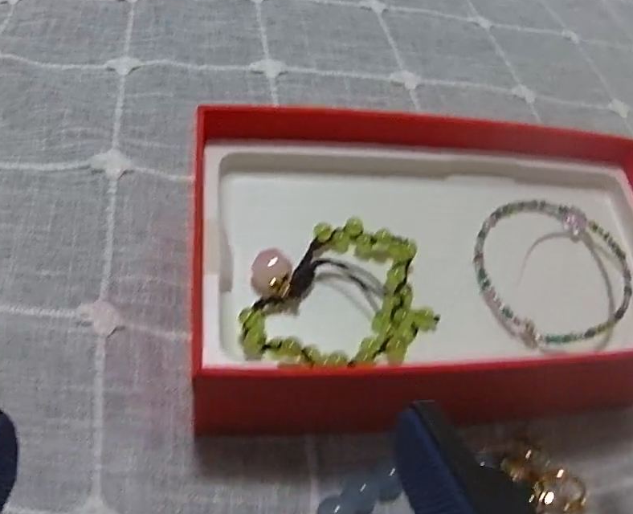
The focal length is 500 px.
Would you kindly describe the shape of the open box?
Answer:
The open box is rectangular.
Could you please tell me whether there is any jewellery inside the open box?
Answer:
Yes, there is.
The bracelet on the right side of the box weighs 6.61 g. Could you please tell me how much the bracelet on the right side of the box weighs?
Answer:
It weighs 6.61 g.
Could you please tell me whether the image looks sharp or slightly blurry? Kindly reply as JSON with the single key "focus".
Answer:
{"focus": "slightly blurry"}
I want the one farther from the camera, the spot at pixel <476, 189> or the spot at pixel <320, 35>. Reply in plain English.
Answer:
The spot at pixel <320, 35> is deeper.
am i right that the spot at pixel <330, 234> is further from camera than the spot at pixel <312, 32>
Return a boolean.
Answer:
false
